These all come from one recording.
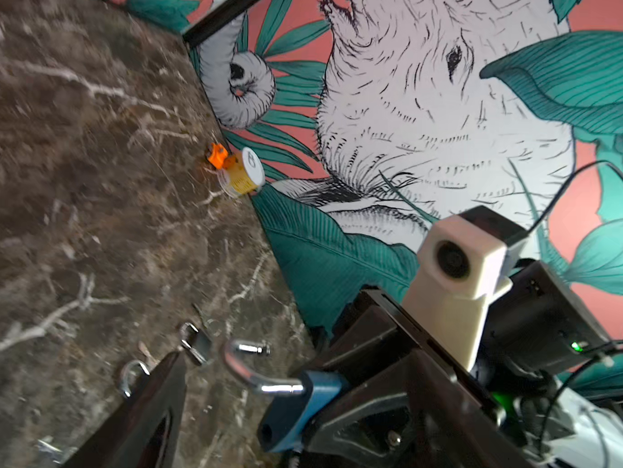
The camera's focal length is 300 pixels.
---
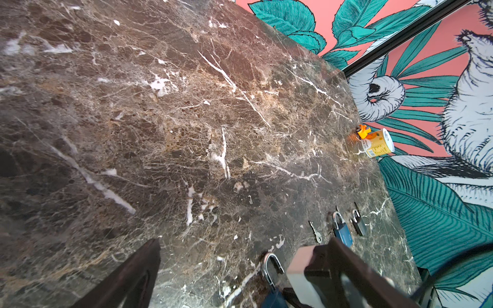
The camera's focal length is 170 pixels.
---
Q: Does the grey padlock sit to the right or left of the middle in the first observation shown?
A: left
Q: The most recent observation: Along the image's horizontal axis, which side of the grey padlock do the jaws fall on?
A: left
